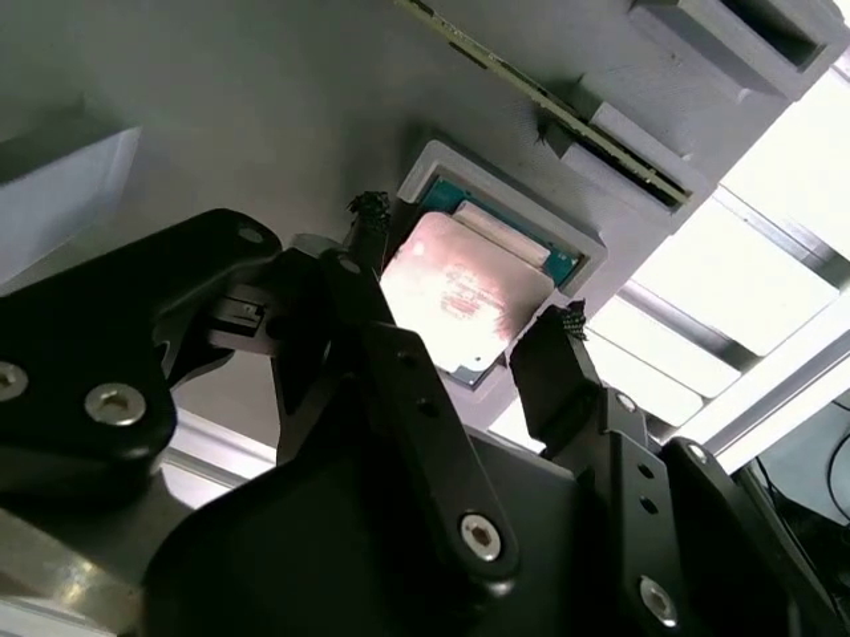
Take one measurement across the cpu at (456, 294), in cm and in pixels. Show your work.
Actual span ~ 4.2 cm
Edge pixels: (397, 251), (514, 336)
Span in pixels = sqrt((514 - 397)**2 + (336 - 251)**2) = 145 px
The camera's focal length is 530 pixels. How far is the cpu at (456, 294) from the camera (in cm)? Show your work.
Depth = focal length * actual span / span in pixels = 530 * 4.2 / 145 = 15.4 cm
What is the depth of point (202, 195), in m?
0.150
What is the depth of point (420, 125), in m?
0.138
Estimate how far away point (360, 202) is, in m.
0.138
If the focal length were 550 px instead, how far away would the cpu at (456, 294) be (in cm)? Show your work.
Depth = focal length * actual span / span in pixels = 550 * 4.2 / 145 = 15.9 cm
